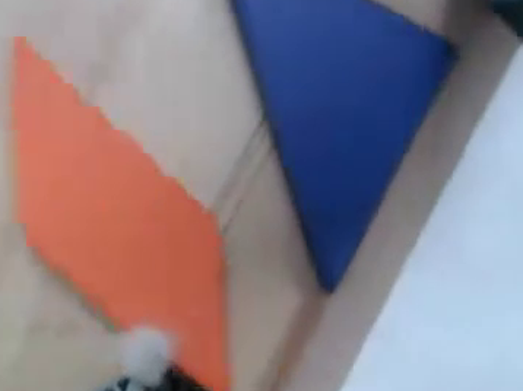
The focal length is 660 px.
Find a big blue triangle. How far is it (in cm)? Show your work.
Location: (338, 95)
Opposite edges: (264, 111), (455, 52)
Size in pixels = √((455 − 264)² + (111 − 52)²) = 200 px
True size ≈ 3.5 cm
Depth = focal length × true size / size in pixels = 660 × 3.5 / 200 = 11.6 cm
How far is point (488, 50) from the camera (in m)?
0.12
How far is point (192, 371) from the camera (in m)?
0.12
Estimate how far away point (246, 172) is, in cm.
12.5
